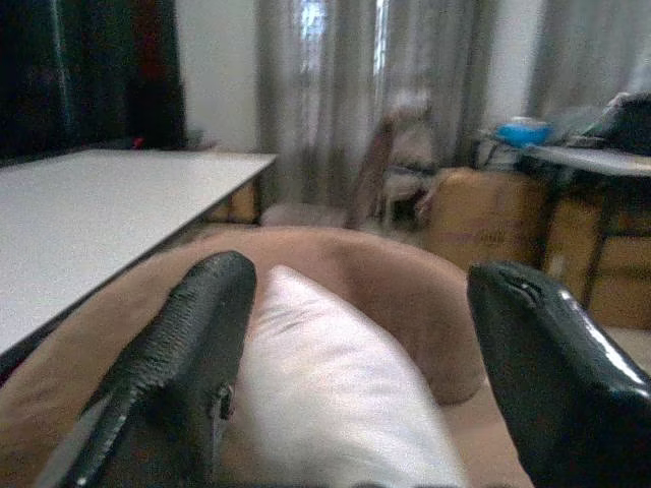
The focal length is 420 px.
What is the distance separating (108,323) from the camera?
19.12 inches

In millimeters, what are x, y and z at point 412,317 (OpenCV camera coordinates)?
(153, 137, 768)

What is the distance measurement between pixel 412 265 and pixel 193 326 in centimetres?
73.6

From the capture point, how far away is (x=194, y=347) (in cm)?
6.7

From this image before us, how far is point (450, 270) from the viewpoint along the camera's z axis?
81.1 cm

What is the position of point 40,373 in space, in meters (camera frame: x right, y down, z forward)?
(-0.295, 0.133, 0.424)

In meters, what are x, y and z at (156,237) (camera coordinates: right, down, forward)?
(-0.329, -0.012, 0.790)

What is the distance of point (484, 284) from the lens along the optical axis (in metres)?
0.09

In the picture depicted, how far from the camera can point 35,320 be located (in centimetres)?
52.9

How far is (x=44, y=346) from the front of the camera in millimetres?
459

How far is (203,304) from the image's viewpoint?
0.246 feet

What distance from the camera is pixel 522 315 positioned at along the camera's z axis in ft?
0.25

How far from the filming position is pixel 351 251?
77.1 centimetres
